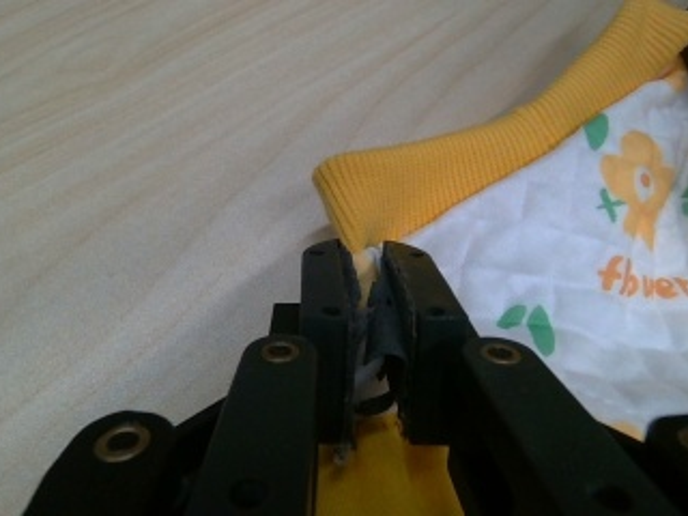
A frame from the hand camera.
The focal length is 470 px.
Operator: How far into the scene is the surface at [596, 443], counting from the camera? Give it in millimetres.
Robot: The depth is 53 millimetres.
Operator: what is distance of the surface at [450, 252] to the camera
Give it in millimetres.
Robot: The surface at [450, 252] sits about 97 millimetres away.
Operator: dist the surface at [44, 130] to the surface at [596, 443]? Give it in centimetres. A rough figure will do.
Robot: Roughly 15 centimetres in a straight line.
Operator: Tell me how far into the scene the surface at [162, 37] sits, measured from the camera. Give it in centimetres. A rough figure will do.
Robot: Looks like 14 centimetres.
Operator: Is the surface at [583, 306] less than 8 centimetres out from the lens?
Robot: no
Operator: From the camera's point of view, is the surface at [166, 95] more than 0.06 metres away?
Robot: yes
